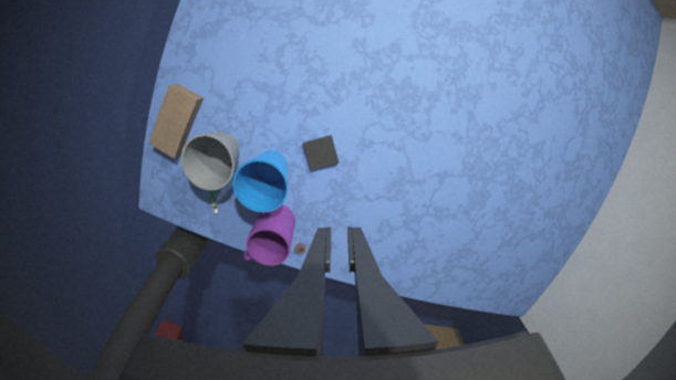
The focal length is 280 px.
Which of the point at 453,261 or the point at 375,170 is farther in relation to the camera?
the point at 453,261

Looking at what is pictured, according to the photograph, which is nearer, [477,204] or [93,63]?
[477,204]

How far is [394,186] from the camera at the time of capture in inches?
20.15

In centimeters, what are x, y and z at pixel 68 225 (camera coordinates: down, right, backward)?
(24.9, -180.8, -126.2)

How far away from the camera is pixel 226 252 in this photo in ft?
4.411

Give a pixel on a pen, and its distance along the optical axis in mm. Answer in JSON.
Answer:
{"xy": [214, 201], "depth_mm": 503}

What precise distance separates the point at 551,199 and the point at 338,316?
4.425 ft

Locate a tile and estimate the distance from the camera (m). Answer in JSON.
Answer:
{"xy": [321, 152], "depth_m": 0.471}

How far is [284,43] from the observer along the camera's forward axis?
0.404 metres

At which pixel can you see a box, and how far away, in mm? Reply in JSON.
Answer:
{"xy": [175, 119], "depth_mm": 413}

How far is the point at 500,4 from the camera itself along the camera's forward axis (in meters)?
0.375

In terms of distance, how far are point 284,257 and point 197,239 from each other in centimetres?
29.8

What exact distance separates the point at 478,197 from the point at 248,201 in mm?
440

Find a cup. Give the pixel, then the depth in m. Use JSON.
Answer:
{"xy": [262, 181], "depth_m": 0.483}

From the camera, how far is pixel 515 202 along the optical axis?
540 millimetres

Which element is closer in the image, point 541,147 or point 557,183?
point 541,147

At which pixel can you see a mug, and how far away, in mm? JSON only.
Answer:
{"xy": [270, 242], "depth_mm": 518}

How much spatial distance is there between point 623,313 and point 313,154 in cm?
83.9

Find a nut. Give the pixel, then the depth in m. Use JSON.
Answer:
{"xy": [300, 250], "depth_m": 0.556}

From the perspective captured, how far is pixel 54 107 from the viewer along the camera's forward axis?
960mm

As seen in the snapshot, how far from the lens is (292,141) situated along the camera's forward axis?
471 mm

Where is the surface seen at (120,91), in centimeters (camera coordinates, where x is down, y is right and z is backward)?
(-46.0, -101.9, -98.3)

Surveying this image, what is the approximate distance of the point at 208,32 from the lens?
1.267ft
